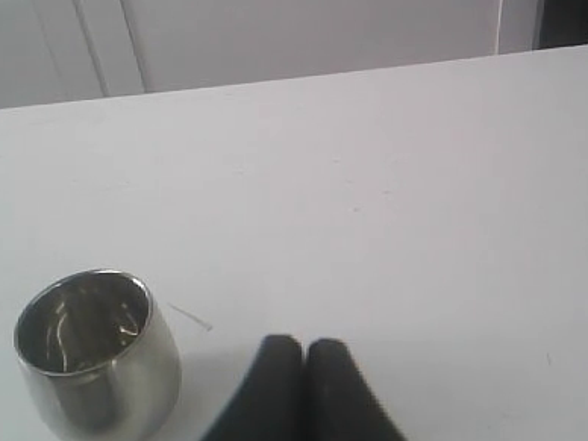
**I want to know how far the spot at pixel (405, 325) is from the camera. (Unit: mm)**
456

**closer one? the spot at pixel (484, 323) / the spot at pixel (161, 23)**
spot at pixel (484, 323)

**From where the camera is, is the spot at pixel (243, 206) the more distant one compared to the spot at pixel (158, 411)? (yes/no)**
Yes

